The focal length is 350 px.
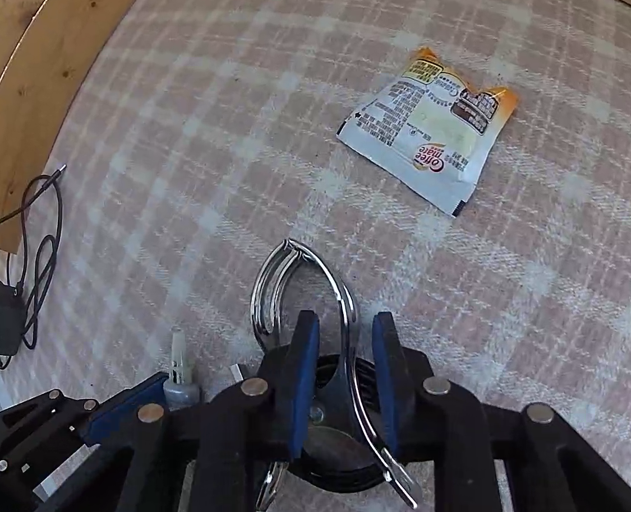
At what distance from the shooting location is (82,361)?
198 mm

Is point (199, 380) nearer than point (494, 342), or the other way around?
point (494, 342)

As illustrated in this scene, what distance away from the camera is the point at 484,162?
114 mm

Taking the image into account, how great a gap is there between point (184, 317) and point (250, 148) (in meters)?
0.089

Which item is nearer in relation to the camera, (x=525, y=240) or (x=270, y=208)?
(x=525, y=240)

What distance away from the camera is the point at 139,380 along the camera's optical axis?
172 millimetres

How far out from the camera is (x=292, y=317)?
140mm

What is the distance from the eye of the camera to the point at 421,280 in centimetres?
12.1

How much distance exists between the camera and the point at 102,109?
221mm

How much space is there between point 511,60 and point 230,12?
6.82 inches

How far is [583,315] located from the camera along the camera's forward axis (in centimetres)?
9.6

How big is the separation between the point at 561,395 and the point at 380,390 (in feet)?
0.237

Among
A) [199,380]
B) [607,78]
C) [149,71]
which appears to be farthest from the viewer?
[149,71]

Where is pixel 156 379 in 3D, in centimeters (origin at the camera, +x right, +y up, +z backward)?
(-7.8, -6.1, -14.8)

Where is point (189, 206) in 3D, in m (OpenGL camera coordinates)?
(-0.065, 0.024, -0.167)

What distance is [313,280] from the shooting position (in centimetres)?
13.8

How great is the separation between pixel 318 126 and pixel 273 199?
3.8 centimetres

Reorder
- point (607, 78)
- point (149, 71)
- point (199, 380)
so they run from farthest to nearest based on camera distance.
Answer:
point (149, 71) > point (199, 380) > point (607, 78)

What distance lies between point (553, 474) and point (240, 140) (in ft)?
0.567

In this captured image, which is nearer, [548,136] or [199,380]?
[548,136]

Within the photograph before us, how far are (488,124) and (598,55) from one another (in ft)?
0.252

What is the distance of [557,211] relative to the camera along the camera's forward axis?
0.339 feet

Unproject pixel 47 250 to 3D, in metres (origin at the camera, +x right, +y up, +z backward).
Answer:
(-0.228, -0.001, -0.228)
